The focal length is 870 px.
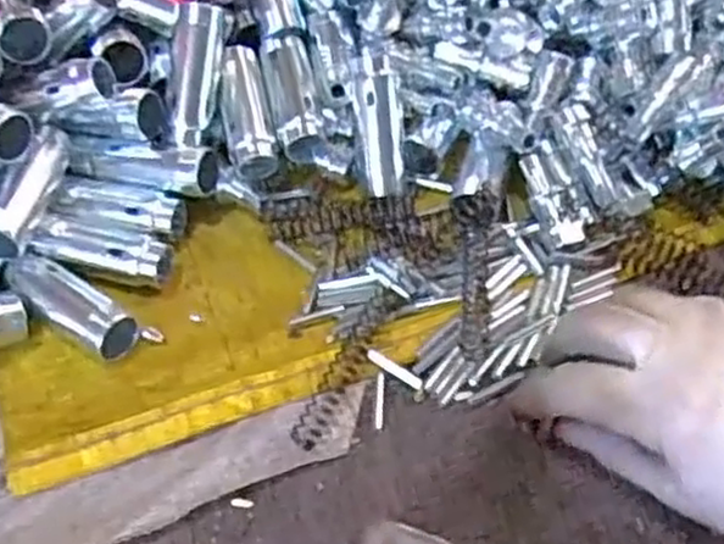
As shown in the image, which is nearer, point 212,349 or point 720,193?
point 212,349

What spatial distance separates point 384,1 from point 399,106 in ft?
0.203

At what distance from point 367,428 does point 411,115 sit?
172 millimetres

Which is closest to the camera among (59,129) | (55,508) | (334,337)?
(55,508)

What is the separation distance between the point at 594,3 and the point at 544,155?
0.080 metres

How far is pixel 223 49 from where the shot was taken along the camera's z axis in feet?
1.475

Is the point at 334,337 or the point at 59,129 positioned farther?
the point at 59,129

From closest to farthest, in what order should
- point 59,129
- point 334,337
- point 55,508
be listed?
point 55,508 → point 334,337 → point 59,129

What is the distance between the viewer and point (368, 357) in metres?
0.387

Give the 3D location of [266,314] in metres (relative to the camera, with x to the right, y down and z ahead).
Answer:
(-0.045, 0.020, 0.407)

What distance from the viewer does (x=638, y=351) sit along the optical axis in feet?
1.047

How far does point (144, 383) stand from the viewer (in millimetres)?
384

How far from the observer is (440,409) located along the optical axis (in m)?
0.378

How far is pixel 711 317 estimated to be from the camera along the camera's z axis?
0.322 metres

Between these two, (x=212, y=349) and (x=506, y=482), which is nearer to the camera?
(x=506, y=482)

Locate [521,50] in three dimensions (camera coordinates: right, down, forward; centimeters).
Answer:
(8.0, -11.2, 44.1)

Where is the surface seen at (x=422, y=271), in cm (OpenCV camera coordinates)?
(2.9, 0.0, 41.4)

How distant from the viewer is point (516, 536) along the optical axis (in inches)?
13.45

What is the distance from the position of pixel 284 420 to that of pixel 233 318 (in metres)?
0.062

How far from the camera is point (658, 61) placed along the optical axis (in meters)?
0.440

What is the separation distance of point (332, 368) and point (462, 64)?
0.582ft

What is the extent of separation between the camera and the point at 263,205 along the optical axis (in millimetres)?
441

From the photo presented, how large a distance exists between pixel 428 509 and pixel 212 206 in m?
0.196
